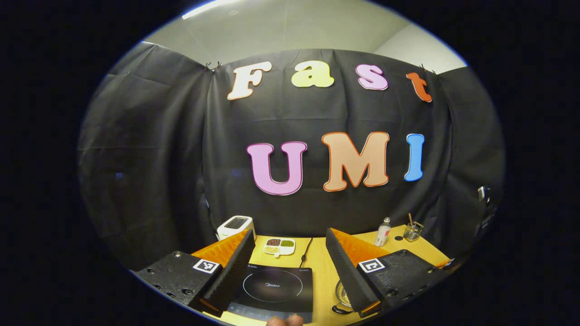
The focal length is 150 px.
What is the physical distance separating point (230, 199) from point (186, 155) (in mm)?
396

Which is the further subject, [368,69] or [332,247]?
[368,69]

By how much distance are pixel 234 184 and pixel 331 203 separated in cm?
53.2

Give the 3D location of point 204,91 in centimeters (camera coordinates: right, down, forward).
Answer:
(-58.5, -57.0, 73.9)

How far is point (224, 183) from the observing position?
769 millimetres

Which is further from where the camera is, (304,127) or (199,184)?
(199,184)

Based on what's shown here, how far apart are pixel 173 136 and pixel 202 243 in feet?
2.483

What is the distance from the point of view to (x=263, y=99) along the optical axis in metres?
0.682

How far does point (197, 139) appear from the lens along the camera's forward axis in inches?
29.15

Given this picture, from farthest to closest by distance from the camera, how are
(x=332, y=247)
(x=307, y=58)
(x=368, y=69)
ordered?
(x=307, y=58) > (x=368, y=69) > (x=332, y=247)

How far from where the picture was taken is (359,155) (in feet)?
1.978

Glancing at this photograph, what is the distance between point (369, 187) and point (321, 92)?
0.579m

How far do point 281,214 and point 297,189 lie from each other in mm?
185

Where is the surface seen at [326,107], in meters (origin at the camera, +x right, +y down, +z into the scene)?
(0.173, -0.305, 0.618)

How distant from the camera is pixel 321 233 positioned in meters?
0.712

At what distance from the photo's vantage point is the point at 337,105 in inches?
23.77

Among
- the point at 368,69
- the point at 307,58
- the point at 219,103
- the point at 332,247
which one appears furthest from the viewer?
the point at 219,103

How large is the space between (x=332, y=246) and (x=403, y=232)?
843 mm

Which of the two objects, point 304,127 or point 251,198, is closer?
point 304,127

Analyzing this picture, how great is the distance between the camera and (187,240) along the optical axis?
56.9 cm

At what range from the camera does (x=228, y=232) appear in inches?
20.75

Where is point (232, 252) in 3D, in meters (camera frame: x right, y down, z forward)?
(-0.046, 0.080, 0.089)

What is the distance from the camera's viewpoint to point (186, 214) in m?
0.619
